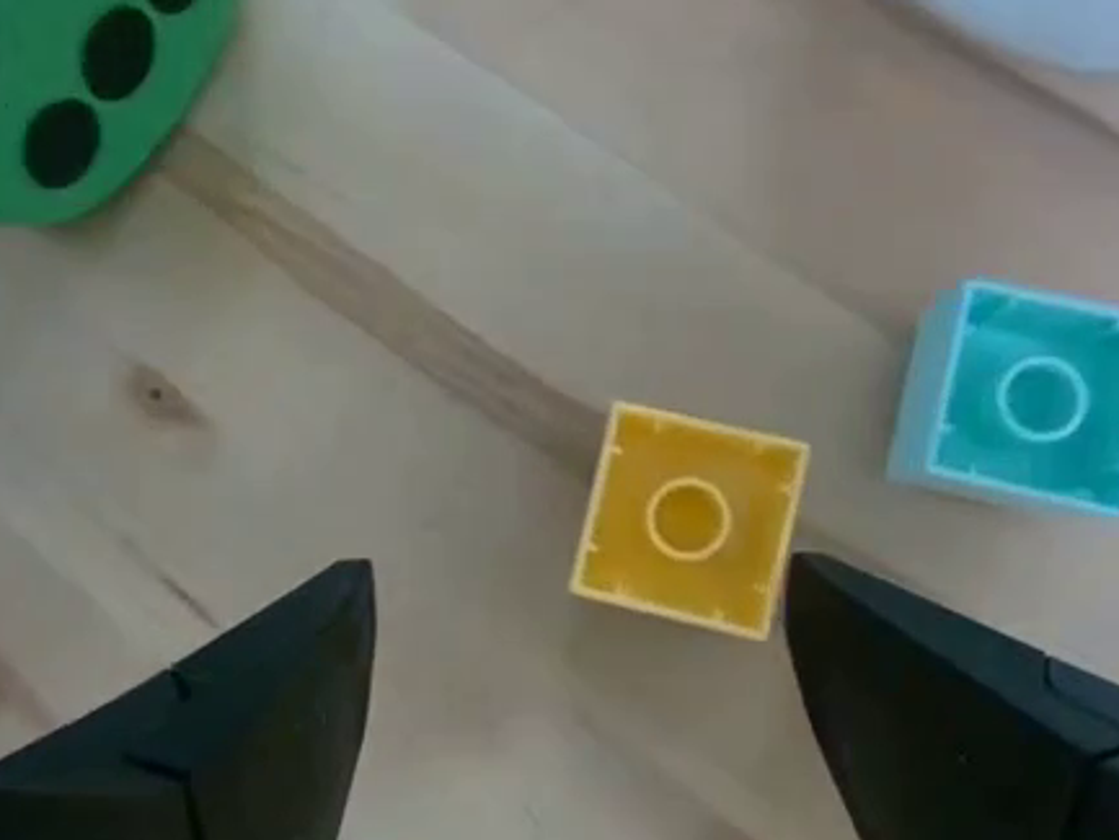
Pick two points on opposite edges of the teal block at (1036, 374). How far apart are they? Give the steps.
True size ~ 3.3 cm
Edge pixels: (1013, 501), (1051, 293)
Size in the image = sqrt((1051 - 1013)**2 + (501 - 293)**2) = 211 px
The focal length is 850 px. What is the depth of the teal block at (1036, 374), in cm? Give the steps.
Depth = focal length * true size / size in the image = 850 * 3.3 / 211 = 13.3 cm
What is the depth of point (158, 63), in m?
0.157
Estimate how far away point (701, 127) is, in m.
0.163
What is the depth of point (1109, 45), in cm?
14.8
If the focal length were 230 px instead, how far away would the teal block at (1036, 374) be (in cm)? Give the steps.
Depth = focal length * true size / size in the image = 230 * 3.3 / 211 = 3.6 cm
